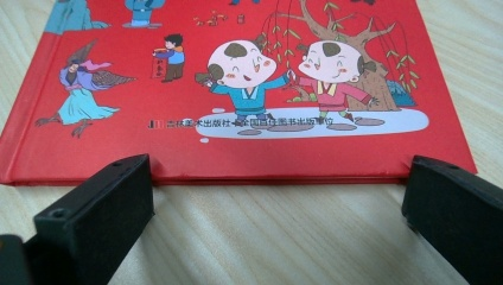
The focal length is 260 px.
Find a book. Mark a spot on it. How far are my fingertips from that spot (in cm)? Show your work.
Where the fingertips would meet: at (271, 157), depth ≈ 11.2 cm
Book: at (278, 92), depth ≈ 10.0 cm
Ahead = object depth - fingertip depth = 10.0 - 11.2 = -1.2 cm
Right of the fingertips ≈ 0.2 cm
Down from the fingertips ≈ -2.6 cm
Total distance = sqrt(ahead^2 + right^2 + down^2) = sqrt((-1.2)^2 + 0.2^2 + (-2.6)^2) = 2.9 cm
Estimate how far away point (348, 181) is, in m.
0.087
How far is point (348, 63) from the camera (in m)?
0.106
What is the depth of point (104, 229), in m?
0.061
